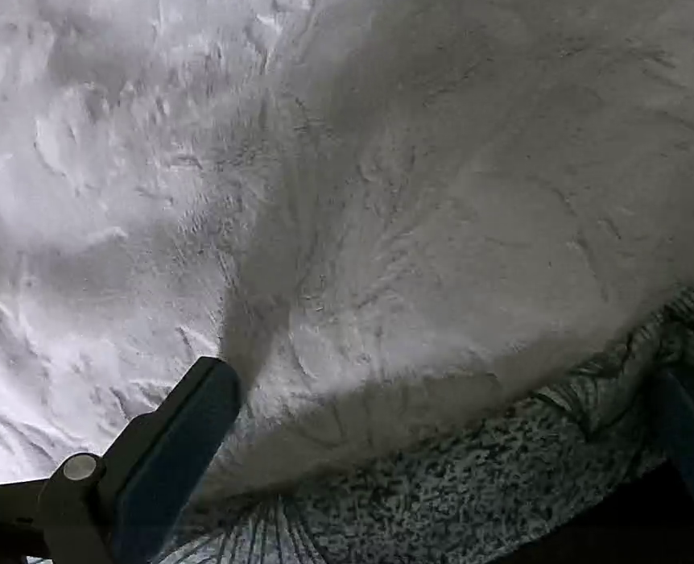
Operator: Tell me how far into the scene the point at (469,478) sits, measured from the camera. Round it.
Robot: 0.10 m
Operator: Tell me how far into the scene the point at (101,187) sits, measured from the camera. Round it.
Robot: 0.16 m
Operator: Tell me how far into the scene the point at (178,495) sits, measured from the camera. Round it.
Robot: 0.09 m
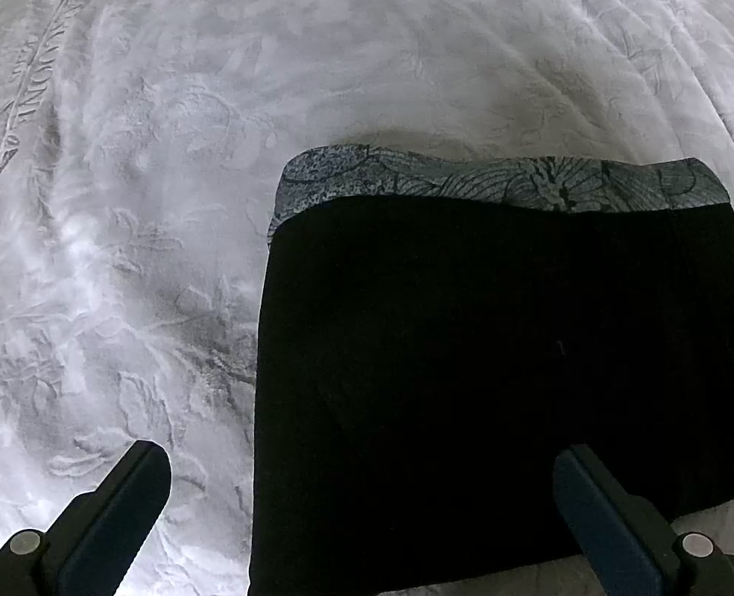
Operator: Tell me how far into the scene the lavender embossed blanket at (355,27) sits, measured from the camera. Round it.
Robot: 0.28 m
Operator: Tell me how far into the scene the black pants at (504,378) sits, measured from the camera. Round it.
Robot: 0.19 m
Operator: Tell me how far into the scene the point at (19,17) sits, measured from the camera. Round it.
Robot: 0.31 m
